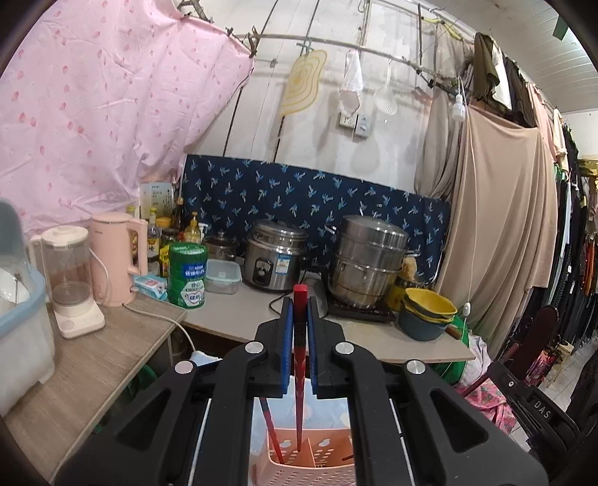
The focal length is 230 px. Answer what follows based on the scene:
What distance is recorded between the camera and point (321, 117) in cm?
111.4

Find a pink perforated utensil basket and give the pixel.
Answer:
(310, 463)

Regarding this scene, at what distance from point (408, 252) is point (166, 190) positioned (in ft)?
4.144

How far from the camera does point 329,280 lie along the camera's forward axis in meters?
0.906

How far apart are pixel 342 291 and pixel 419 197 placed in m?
0.673

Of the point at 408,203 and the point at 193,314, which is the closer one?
the point at 193,314

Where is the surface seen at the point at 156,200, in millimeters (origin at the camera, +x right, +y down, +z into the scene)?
(-663, -193, 903)

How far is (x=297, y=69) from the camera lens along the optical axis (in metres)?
0.905

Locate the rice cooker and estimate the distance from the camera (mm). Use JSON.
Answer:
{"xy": [274, 256], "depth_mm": 852}

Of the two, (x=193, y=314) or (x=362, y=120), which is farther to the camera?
(x=362, y=120)

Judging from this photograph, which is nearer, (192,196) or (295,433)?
(295,433)

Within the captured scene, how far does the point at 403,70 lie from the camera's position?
3.370 feet

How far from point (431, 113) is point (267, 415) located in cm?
150.0

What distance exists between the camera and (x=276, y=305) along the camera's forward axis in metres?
0.811

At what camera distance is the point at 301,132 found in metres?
1.131

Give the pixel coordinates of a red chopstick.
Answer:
[299, 359]

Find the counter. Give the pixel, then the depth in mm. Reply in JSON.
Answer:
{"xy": [239, 317], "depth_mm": 675}

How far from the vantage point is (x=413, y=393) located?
0.158 feet

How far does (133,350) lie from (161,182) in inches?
33.06

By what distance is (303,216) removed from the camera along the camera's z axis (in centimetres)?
111.3

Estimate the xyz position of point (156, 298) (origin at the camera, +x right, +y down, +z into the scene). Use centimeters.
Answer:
(-43.3, 17.0, 58.5)
